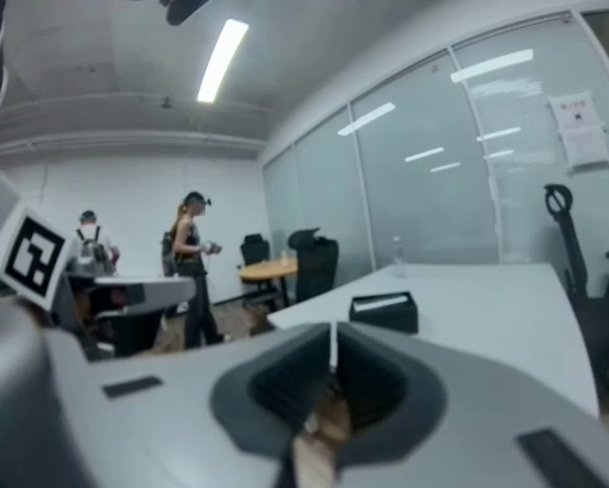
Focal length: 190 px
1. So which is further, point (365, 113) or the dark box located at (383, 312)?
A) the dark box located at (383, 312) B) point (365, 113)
B
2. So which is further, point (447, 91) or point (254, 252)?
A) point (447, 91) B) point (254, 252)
B
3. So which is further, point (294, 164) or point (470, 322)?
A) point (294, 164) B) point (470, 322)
A
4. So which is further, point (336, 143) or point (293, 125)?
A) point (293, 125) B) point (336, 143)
A
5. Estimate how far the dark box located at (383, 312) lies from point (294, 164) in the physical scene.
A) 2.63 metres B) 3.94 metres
A
